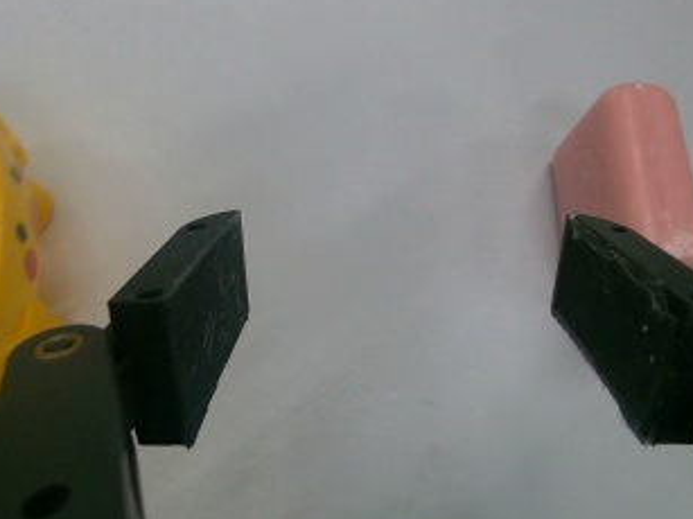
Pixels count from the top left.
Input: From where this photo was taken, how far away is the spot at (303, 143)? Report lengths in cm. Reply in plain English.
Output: Looking through the camera, the spot at (303, 143) is about 22.3 cm away.
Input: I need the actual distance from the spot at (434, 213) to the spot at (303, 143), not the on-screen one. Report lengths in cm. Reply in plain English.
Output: In the real scene, the spot at (434, 213) and the spot at (303, 143) are separated by 6.7 cm, point to point.
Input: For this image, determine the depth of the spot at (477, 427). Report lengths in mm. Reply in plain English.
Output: Seen from the camera, the spot at (477, 427) lies at a depth of 180 mm.
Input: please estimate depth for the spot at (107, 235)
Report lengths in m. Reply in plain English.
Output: The camera sees the spot at (107, 235) at a depth of 0.202 m.
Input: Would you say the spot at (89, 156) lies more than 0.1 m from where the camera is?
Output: Yes.
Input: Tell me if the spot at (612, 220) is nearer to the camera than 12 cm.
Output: No.
